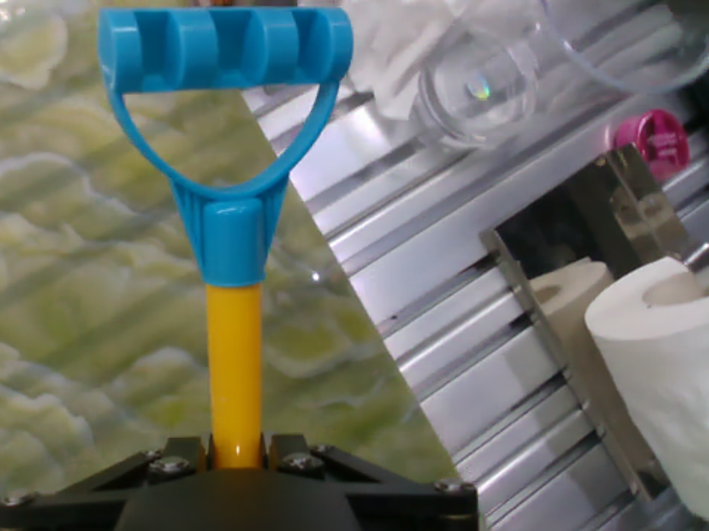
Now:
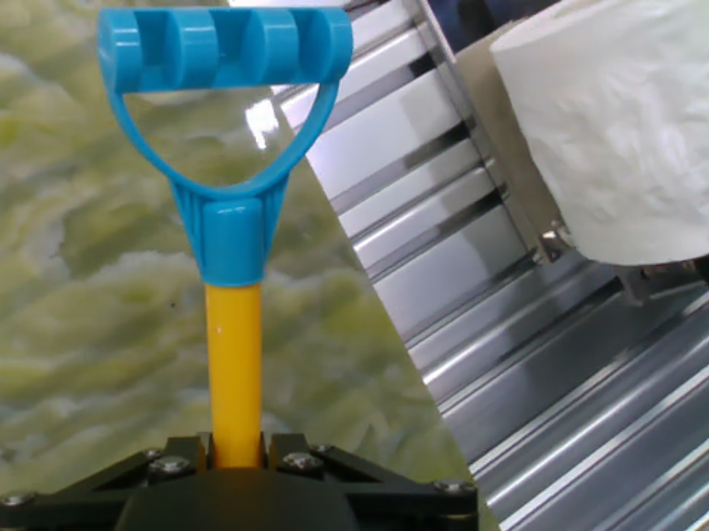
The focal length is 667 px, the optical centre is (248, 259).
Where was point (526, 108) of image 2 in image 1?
[626, 383]
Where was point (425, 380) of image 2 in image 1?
out of view
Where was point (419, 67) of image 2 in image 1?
[517, 325]
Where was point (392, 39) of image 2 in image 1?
[492, 303]
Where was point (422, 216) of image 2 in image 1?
[531, 459]
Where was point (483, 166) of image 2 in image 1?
[581, 409]
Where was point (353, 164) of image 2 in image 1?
[466, 417]
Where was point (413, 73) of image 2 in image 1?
[512, 331]
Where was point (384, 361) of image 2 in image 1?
out of view
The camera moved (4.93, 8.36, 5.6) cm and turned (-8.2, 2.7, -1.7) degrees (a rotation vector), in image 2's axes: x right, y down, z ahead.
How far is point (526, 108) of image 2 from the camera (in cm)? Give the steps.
Match in image 1: (626, 383)
Lens distortion: small
Without the rotation = (626, 383) rotated by (8.2, -2.7, 1.7) degrees = (577, 295)
Parallax in y = 295 - 108 = 187 px
Pixels from centre = 295 - 259 = 36 px
Depth = (focal length × move down - pixels from centre × move ahead) / parallax = (667 × 8.36 - 36 × 5.6) / 187 = (5576.12 - 201.6) / 187 = 5374.52 / 187 = 28.7 cm
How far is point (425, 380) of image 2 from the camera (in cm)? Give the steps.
Match in image 1: out of view, so can't triangulate
Depth by eye ≈ 34.8 cm
